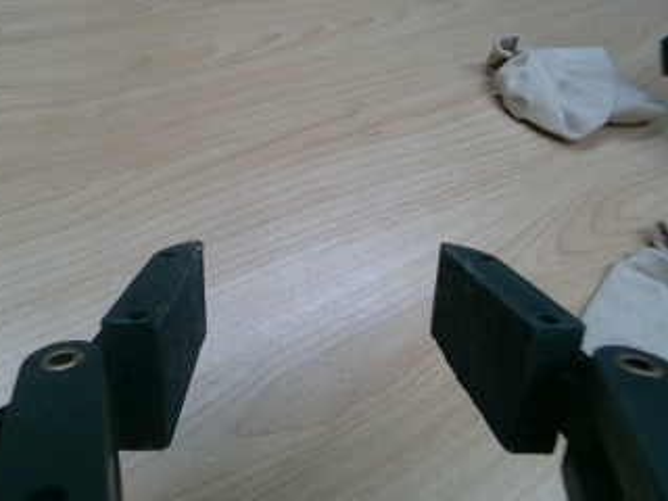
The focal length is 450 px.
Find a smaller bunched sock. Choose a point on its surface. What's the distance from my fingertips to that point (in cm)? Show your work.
Where the fingertips would meet: pixel (316, 280), depth ~ 11.4 cm
Smaller bunched sock: pixel (566, 88), depth ~ 28.1 cm
Ahead = object depth - fingertip depth = 28.1 - 11.4 = 16.7 cm
Right of the fingertips ~ 17.1 cm
Down from the fingertips ~ -10.9 cm
Total distance = sqrt(ahead**2 + right**2 + down**2) = sqrt(16.7**2 + 17.1**2 + (-10.9)**2) = 26.3 cm
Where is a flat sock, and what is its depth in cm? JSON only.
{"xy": [660, 291], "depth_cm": 20.2}
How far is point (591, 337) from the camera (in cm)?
18.4
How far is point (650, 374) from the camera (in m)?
0.062
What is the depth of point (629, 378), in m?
0.061
